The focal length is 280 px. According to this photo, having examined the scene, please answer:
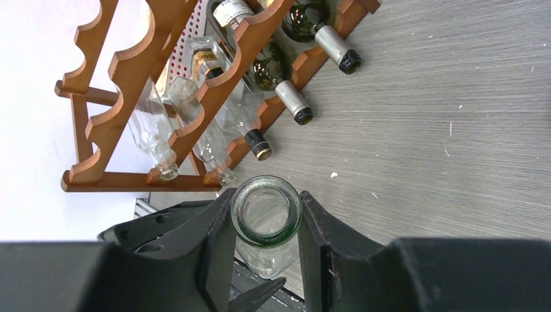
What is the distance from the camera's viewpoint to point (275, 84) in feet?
1.406

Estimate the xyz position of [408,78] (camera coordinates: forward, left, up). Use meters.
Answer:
(0.336, -0.164, 0.098)

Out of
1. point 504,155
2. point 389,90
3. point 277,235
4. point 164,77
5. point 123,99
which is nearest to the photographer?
point 277,235

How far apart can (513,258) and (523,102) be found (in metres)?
0.316

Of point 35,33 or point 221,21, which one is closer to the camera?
point 221,21

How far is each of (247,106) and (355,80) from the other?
17.9 centimetres

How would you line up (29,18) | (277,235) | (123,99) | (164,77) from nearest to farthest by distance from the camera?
(277,235) < (123,99) < (164,77) < (29,18)

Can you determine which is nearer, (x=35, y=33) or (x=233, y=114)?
(x=233, y=114)

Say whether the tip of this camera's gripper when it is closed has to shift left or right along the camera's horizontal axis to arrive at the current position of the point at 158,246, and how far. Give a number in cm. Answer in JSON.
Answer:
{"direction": "left", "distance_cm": 2.8}

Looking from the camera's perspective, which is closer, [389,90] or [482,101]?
[482,101]

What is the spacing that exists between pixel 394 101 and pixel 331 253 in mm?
325

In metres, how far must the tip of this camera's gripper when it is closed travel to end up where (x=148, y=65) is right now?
0.235

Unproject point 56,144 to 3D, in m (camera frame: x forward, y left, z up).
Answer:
(0.708, 0.550, 0.038)

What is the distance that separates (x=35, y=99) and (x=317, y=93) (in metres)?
0.682

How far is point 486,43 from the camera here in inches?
11.22

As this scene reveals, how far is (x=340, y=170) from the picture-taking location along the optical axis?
391 millimetres

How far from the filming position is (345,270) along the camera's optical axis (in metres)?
0.051

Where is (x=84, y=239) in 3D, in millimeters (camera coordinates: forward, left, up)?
(788, 531, -227)

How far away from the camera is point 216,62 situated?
1.661ft

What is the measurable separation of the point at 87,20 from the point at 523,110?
0.898 m

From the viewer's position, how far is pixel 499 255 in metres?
0.033

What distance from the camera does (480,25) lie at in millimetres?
290

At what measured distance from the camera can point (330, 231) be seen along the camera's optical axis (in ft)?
0.284

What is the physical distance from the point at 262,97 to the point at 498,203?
0.370 m

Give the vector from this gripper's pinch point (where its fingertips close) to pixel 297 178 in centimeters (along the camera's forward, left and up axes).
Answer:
(29.3, -4.4, -1.2)

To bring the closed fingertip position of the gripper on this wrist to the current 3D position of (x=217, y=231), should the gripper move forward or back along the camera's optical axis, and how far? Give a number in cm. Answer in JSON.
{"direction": "back", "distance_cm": 6.0}

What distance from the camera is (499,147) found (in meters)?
0.271
